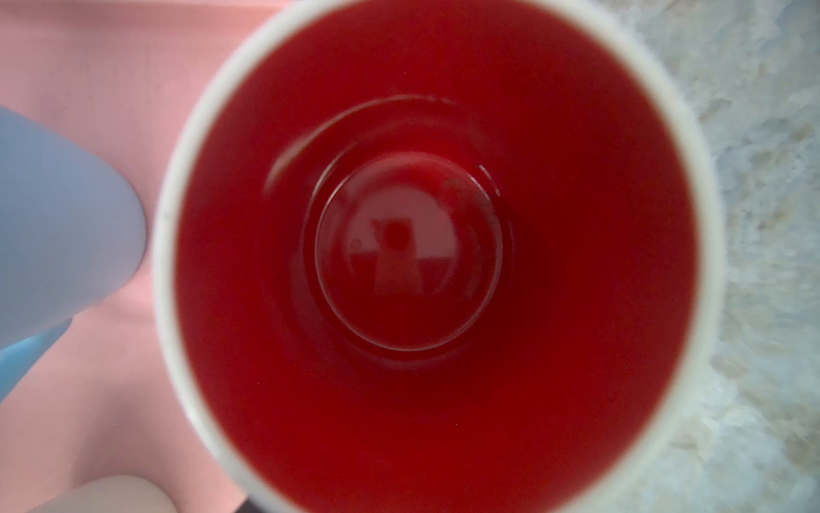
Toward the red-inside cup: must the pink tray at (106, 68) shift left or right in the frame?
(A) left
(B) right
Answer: (B)
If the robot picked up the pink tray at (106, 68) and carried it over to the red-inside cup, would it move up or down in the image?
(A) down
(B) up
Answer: (A)
